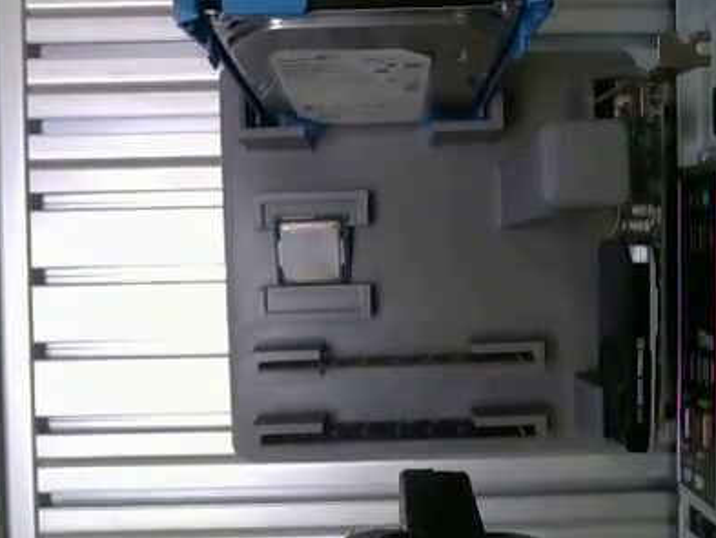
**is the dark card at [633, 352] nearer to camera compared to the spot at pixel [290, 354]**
Yes.

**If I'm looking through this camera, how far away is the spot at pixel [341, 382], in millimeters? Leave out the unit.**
370

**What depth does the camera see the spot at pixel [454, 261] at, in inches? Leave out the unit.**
14.5

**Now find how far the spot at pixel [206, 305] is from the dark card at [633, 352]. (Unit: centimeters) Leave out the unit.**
21.2

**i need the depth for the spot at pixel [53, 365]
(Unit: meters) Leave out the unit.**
0.384

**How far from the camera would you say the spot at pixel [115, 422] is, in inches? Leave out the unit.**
15.1

